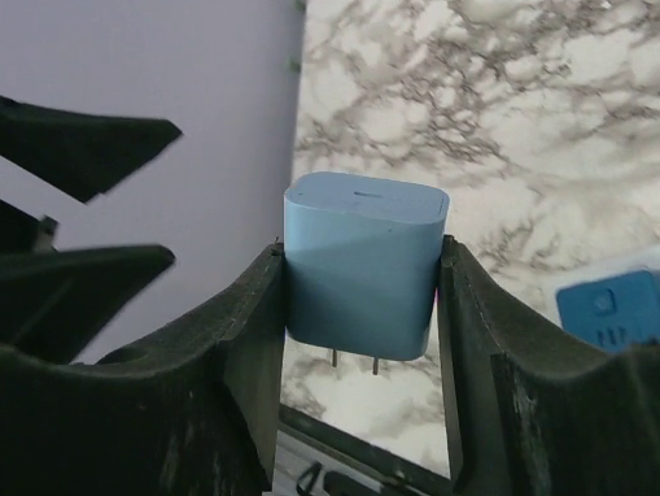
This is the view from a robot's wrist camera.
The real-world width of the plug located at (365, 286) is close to 4.0 centimeters.
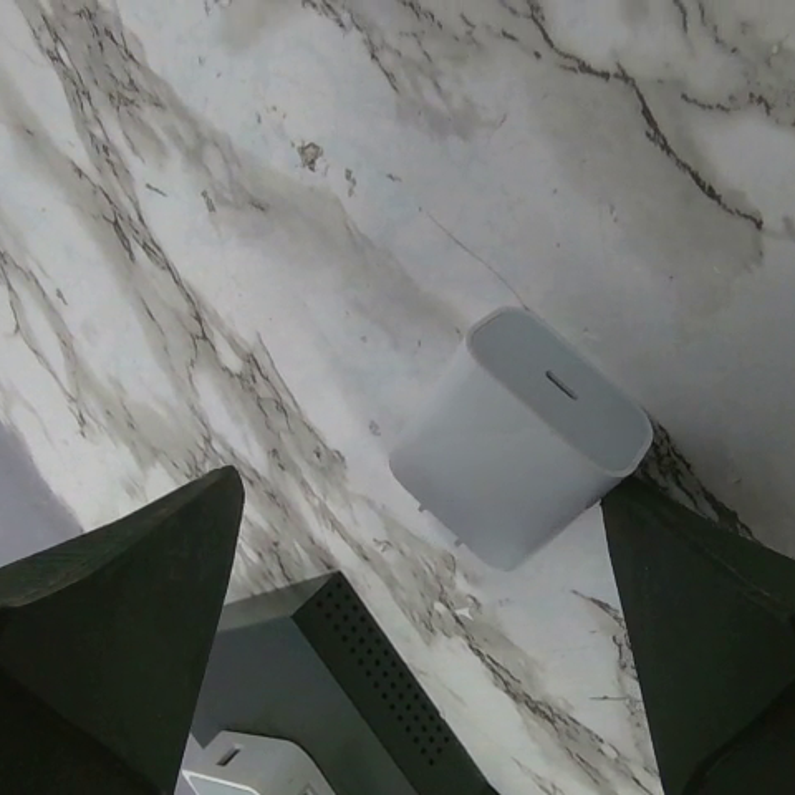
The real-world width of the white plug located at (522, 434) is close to 3.8 centimeters.
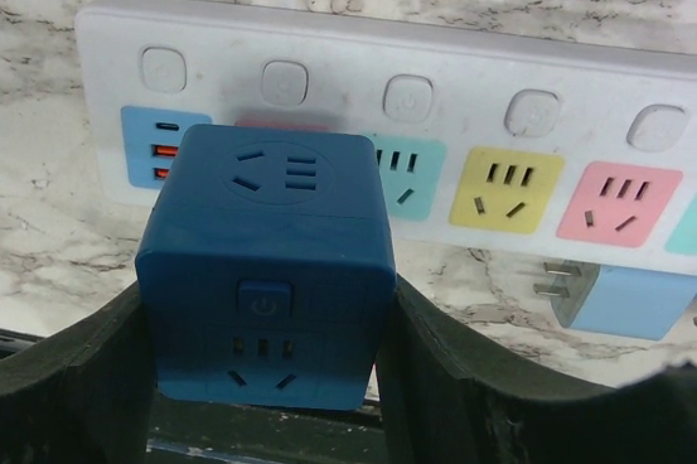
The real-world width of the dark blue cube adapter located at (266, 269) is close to 5.9 centimeters.
